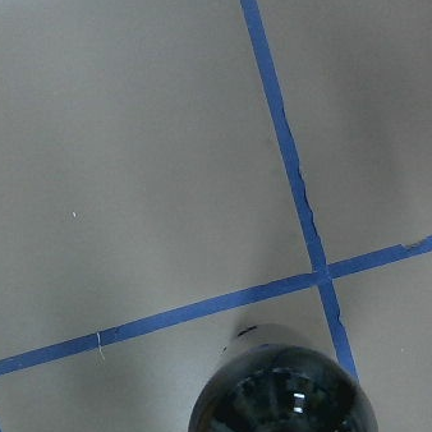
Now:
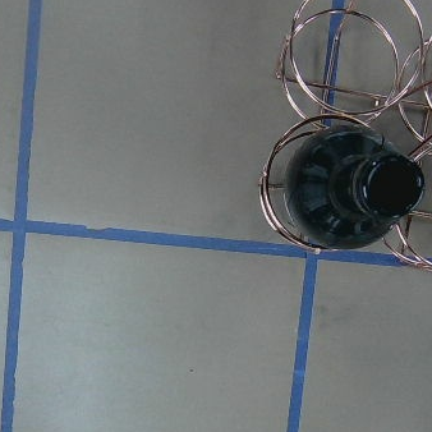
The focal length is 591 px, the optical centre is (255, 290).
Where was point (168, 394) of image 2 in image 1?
out of view
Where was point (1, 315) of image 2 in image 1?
hidden
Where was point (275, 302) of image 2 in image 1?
out of view
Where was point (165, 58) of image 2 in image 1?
[425, 4]
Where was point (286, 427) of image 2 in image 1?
out of view
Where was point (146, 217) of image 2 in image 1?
out of view
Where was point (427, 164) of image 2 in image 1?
out of view
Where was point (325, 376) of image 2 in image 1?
out of view
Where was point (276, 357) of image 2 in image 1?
out of view
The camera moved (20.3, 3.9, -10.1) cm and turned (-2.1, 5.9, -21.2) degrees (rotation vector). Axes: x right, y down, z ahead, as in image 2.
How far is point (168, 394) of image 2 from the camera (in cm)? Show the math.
Match in image 1: out of view, so can't triangulate
Depth by eye ≈ 50.6 cm
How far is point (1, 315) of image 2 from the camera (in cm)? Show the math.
Match in image 1: hidden, so can't triangulate
Depth by eye ≈ 49.5 cm
